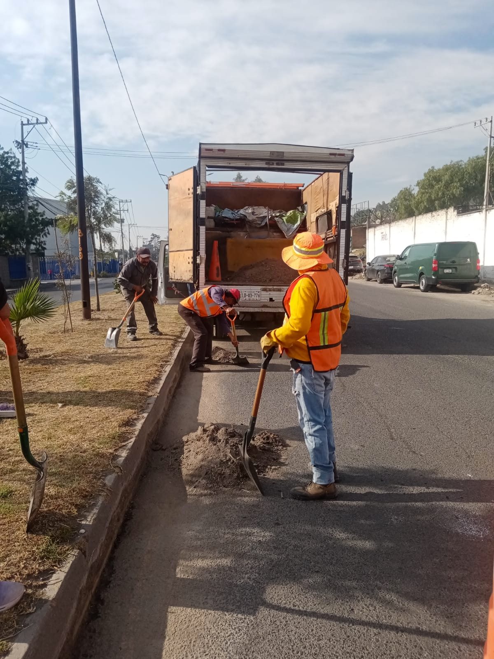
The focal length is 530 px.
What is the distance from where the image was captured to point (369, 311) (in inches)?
559

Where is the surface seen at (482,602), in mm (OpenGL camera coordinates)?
(1128, -1308, -2516)

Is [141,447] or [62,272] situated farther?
[62,272]

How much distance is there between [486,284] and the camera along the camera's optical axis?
20672 millimetres

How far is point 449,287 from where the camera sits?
22.5 m

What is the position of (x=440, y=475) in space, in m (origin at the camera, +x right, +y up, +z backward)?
(1.44, -1.08, -3.91)

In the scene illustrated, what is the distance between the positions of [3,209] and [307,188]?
31020 millimetres

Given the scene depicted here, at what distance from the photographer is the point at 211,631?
2352 millimetres

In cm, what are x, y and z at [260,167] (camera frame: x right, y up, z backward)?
(23, 273, -887)

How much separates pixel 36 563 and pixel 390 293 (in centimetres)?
1935

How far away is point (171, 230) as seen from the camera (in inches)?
408

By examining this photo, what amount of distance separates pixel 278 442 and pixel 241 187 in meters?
8.36

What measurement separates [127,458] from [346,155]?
22.0 feet

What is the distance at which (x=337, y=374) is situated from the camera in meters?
7.10

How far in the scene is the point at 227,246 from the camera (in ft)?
36.2

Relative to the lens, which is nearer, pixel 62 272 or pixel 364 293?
pixel 62 272

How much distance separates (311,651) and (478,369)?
591 cm

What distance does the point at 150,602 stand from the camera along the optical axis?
257cm

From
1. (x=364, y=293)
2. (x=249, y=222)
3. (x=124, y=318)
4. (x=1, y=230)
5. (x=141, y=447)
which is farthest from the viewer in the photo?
(x=1, y=230)

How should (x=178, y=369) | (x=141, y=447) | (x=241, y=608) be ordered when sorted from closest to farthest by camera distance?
(x=241, y=608) → (x=141, y=447) → (x=178, y=369)

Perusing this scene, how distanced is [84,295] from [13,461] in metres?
8.93

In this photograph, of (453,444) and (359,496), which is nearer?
(359,496)

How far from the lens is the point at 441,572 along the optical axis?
9.00 ft
